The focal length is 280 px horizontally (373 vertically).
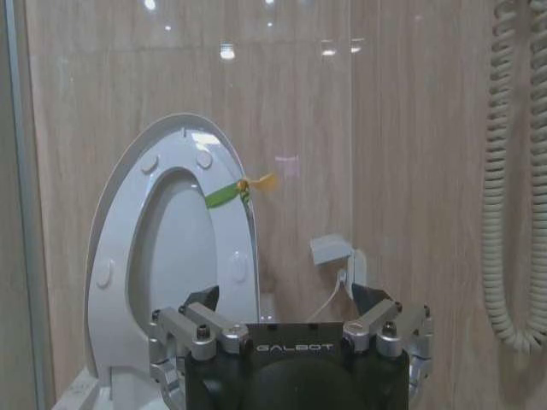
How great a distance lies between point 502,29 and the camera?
282 mm

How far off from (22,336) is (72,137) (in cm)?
51.5

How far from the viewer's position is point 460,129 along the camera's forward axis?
0.396m

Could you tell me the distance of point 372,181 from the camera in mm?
744

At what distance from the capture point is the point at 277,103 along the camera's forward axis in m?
0.912

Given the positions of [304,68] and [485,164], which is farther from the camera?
[304,68]

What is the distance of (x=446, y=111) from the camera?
16.79 inches

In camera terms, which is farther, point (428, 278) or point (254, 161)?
point (254, 161)

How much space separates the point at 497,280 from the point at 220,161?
0.514 meters

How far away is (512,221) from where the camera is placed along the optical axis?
286 millimetres

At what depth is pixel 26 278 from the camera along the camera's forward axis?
2.940ft

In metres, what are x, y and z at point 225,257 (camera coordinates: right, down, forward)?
(-0.110, 0.076, 0.588)

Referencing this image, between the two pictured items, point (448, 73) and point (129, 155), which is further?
point (129, 155)

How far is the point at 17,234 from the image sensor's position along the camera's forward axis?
88.8 centimetres

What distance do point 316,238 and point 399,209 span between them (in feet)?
1.282

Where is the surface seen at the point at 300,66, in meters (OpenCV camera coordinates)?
(0.077, -0.353, 0.901)

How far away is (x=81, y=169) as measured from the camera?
36.20 inches

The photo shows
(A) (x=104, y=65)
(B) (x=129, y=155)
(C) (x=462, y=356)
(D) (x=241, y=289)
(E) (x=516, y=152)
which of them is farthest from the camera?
(A) (x=104, y=65)

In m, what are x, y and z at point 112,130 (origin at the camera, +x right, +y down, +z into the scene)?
(-0.546, -0.199, 0.910)

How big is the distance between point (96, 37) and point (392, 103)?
3.023 ft

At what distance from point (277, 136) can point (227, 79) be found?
212 mm

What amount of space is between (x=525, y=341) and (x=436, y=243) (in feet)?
0.630

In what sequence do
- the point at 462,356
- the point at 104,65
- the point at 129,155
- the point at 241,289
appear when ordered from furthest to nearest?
1. the point at 104,65
2. the point at 129,155
3. the point at 241,289
4. the point at 462,356
